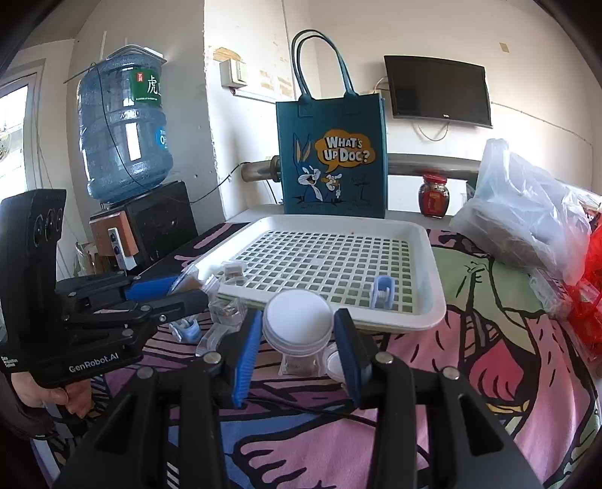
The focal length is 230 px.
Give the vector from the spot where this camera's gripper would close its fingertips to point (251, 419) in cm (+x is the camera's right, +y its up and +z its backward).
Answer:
(-3.7, -9.0, -1.2)

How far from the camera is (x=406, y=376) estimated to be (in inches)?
2.53

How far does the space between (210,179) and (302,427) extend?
62.1 centimetres

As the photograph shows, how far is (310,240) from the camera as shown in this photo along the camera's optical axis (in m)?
0.400

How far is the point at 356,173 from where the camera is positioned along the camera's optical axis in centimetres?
49.9

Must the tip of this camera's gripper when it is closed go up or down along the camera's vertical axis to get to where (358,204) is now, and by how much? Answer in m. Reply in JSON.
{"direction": "up", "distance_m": 0.153}

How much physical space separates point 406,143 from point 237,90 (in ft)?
4.087

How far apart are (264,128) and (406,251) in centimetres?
70.1

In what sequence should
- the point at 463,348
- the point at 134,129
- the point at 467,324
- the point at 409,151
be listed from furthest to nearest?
the point at 409,151
the point at 134,129
the point at 467,324
the point at 463,348

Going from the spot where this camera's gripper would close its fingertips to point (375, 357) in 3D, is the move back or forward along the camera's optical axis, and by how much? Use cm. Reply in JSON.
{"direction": "back", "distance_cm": 5.1}

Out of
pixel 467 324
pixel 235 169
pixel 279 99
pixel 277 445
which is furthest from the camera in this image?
pixel 279 99

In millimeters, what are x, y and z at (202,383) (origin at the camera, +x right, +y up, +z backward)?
(-31, -42, -62)

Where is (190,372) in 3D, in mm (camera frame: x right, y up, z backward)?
(-38, -41, -66)

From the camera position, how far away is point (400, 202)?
1.528 m

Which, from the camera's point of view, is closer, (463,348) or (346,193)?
(463,348)

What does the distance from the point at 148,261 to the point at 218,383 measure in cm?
51.5

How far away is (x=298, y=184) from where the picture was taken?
55.9cm

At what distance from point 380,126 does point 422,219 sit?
238 millimetres

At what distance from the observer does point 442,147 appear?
1.250m

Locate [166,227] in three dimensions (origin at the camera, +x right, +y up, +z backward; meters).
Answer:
(-0.337, 0.069, -0.522)

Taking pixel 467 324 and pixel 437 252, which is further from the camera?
pixel 437 252

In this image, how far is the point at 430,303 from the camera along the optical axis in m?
0.193

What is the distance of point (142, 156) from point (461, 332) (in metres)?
0.668

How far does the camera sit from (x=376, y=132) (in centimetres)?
43.3

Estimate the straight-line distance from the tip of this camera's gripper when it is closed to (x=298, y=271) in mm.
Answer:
188

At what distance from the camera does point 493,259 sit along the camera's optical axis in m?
0.283

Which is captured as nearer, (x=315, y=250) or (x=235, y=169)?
(x=315, y=250)
